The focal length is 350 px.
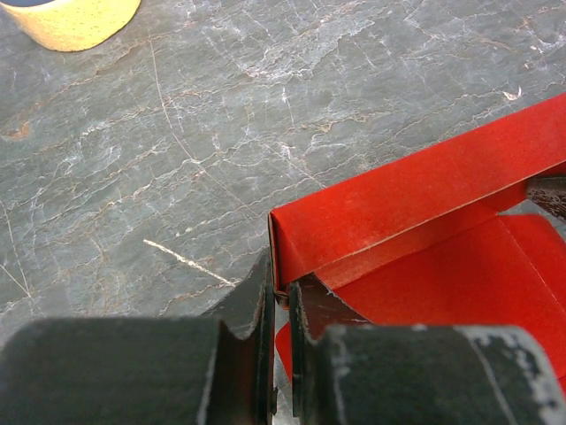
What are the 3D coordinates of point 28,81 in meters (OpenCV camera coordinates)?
(-0.196, -0.099, 0.259)

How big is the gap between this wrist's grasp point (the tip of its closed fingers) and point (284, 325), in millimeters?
51

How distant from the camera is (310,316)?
3.16 inches

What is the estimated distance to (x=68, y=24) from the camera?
0.243m

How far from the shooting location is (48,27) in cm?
24.4

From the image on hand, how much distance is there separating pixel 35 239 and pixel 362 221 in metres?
0.212

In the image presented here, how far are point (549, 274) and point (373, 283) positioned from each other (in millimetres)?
89

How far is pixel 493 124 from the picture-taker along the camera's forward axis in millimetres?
118

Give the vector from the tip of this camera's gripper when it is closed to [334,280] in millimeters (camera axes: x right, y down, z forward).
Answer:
(25, 14, 23)

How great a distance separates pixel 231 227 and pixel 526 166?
5.77 inches

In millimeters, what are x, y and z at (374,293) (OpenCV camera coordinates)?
(44, 41, 177)

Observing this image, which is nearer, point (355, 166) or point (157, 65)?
point (355, 166)

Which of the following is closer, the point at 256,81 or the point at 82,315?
the point at 82,315

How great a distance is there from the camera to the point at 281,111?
0.745 feet

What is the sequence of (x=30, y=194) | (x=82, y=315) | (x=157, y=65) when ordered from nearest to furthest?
(x=82, y=315), (x=30, y=194), (x=157, y=65)

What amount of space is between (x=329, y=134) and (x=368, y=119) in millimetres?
26

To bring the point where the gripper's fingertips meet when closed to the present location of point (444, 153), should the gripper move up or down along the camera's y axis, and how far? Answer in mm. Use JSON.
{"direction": "up", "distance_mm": 39}

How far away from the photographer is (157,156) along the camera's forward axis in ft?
0.740

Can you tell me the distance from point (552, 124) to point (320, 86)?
0.471 feet

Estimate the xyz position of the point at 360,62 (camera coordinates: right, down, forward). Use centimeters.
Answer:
(4.9, -10.2, 23.4)

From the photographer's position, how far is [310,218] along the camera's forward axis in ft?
0.353

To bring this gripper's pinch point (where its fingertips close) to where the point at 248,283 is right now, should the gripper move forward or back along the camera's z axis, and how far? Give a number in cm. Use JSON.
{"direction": "back", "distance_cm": 4.5}

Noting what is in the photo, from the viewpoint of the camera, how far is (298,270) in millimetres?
105

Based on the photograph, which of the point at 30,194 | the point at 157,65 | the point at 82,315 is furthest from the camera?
the point at 157,65

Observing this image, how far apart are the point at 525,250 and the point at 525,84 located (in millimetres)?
109

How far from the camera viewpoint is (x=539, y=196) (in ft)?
0.492

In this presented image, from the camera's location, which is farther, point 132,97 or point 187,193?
point 132,97
